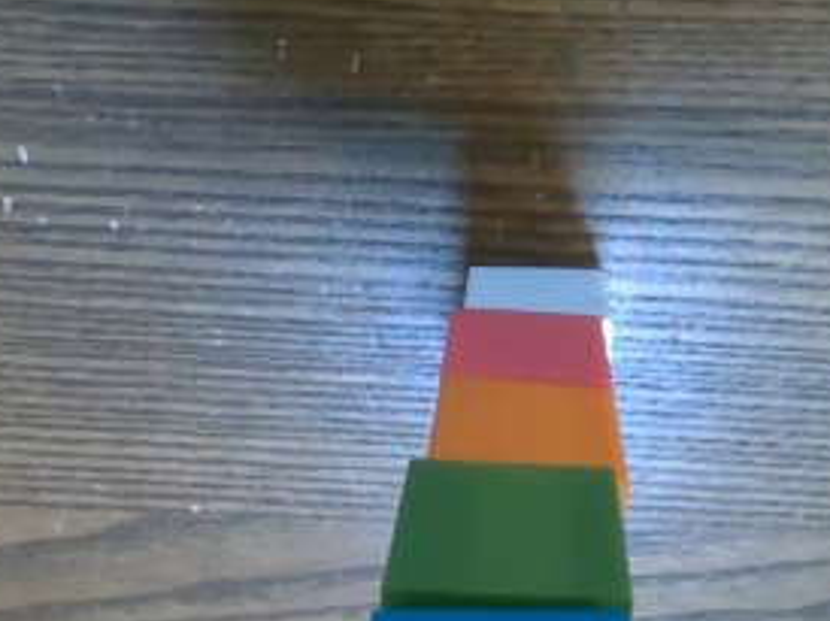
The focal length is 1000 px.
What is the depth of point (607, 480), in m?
0.113
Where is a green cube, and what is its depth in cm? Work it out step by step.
Position in the image: (510, 528)
Endpoints: (394, 532), (621, 540)
Span in the image = sqrt((621 - 394)^2 + (540 - 532)^2) = 227 px
True span ≈ 2.4 cm
Distance from the camera = focal length * true span / span in the image = 1000 * 2.4 / 227 = 10.6 cm
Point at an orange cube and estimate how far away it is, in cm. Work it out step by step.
Position in the image: (504, 419)
Endpoints: (440, 405), (623, 446)
Span in the image = sqrt((623 - 440)^2 + (446 - 405)^2) = 188 px
True span ≈ 2.6 cm
Distance from the camera = focal length * true span / span in the image = 1000 * 2.6 / 188 = 13.8 cm
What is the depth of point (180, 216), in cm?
18.9
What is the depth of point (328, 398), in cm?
20.6
